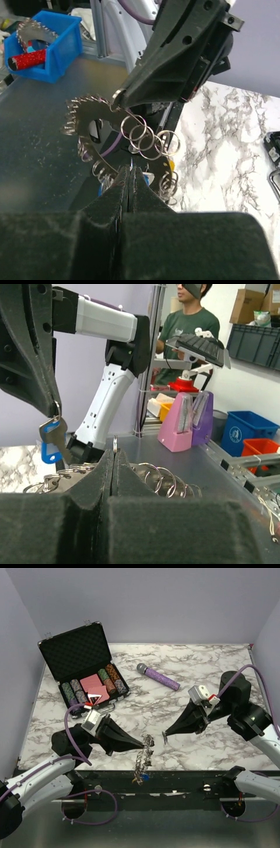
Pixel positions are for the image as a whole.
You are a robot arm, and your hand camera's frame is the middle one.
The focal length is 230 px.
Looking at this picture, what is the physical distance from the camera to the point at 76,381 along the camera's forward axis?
0.756 meters

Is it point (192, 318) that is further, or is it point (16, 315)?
point (192, 318)

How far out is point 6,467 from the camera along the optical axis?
2.026ft

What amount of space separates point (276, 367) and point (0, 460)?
2351 millimetres

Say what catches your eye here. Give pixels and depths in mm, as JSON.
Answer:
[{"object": "small blue-capped metal key", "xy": [52, 440], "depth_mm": 189}]

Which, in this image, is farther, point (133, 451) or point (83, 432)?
point (133, 451)

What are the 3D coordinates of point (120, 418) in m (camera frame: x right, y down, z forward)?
(-0.075, -0.021, 0.867)

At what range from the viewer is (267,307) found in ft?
7.982

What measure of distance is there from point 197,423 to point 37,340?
74.8cm

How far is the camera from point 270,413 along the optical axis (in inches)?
90.19

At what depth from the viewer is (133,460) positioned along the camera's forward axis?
748mm

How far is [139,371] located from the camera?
52.7 centimetres

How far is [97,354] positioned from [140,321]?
30.6 centimetres

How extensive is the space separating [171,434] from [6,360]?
2.187 feet

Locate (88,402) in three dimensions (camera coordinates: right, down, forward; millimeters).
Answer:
(-183, -76, 807)

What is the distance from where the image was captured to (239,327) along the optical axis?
2542mm

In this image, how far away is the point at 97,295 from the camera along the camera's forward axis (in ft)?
2.197

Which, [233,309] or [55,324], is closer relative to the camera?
[55,324]
